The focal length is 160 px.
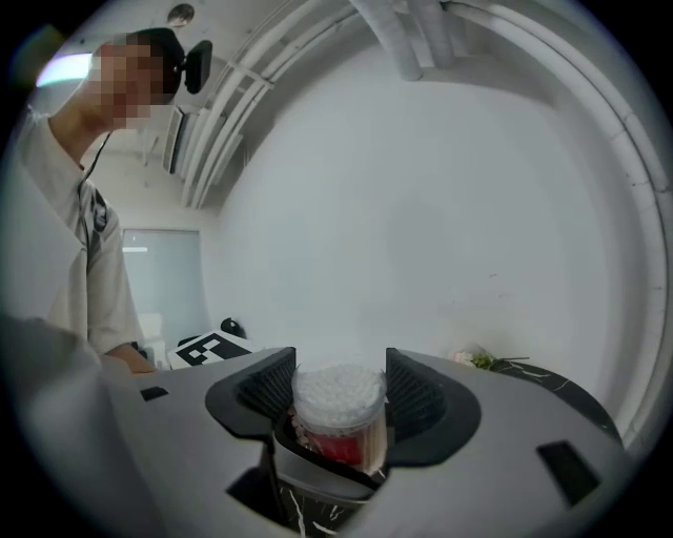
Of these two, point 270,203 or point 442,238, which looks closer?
point 442,238

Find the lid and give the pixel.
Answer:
(337,388)

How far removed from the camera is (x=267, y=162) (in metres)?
1.201

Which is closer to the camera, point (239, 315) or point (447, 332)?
point (447, 332)

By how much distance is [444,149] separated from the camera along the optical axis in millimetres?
481

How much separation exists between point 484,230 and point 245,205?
6.121 ft

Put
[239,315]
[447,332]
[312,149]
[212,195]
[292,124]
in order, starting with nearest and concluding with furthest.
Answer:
[447,332]
[312,149]
[292,124]
[239,315]
[212,195]

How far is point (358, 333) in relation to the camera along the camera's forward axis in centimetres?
75.6

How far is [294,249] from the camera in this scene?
1001 millimetres

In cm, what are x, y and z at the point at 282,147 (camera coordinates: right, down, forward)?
(-45.7, -100.8, 107.7)

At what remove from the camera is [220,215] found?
201.4 cm

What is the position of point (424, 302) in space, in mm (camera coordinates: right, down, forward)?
(343, 128, 581)

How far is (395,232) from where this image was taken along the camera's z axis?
633 mm

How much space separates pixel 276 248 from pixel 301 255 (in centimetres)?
29.0

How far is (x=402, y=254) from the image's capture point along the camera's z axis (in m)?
0.623

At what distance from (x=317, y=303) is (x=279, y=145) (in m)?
1.327

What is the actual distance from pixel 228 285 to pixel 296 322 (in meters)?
1.380

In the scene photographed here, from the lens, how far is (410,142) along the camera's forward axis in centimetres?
55.3
